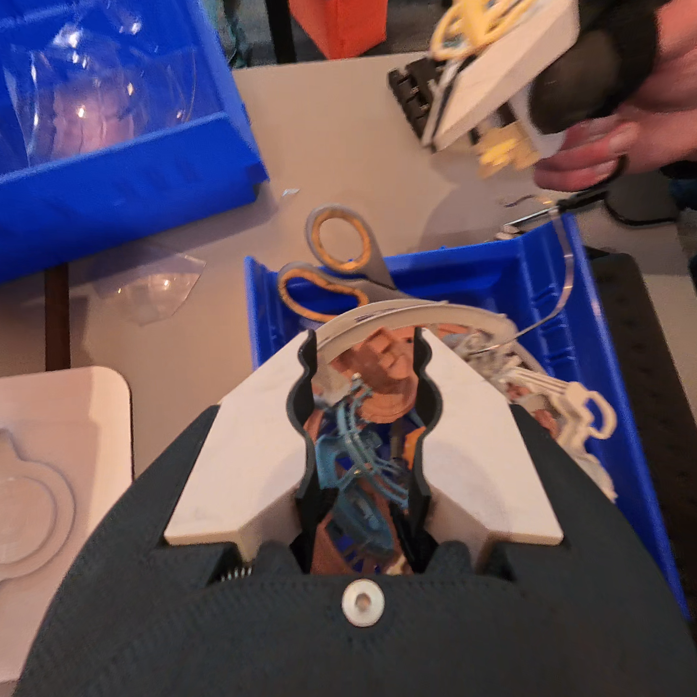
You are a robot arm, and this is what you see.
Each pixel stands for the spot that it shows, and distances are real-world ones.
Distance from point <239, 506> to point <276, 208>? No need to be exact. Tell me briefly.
It comes to 32 cm.
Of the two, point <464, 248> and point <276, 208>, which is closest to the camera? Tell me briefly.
Point <464, 248>.
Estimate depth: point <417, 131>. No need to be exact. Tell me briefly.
Its depth is about 35 cm.
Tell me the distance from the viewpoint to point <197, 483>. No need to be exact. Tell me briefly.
The depth is 7 cm.
